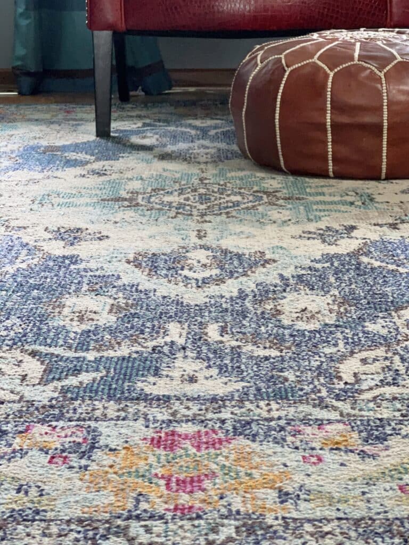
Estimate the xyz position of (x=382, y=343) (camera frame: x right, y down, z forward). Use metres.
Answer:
(0.19, 0.07, 0.74)

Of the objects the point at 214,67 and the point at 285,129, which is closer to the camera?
the point at 285,129

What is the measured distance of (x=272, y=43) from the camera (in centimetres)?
155

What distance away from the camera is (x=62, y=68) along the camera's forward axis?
9.05 ft

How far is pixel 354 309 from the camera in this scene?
82 centimetres

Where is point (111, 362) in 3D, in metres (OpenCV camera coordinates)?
(-0.09, 0.09, 0.70)

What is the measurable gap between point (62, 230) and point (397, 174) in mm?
663

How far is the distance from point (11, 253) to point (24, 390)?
399 millimetres

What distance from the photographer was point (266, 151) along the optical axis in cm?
142

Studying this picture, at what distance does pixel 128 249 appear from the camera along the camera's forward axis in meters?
1.02

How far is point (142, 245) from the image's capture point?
1.04 metres

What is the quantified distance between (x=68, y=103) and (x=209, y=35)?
0.75m

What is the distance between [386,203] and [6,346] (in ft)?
2.46

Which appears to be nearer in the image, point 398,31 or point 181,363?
point 181,363

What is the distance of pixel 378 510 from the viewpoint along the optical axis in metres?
0.49

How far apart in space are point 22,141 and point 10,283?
984mm

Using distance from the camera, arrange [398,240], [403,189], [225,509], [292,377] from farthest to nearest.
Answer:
[403,189]
[398,240]
[292,377]
[225,509]

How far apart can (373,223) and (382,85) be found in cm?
33

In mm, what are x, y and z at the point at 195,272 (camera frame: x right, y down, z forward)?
(-13, 0, 934)

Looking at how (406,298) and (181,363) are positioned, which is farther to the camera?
(406,298)

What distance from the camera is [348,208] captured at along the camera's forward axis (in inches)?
47.5

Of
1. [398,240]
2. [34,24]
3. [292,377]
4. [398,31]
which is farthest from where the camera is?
[34,24]

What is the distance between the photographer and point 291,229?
43.6 inches
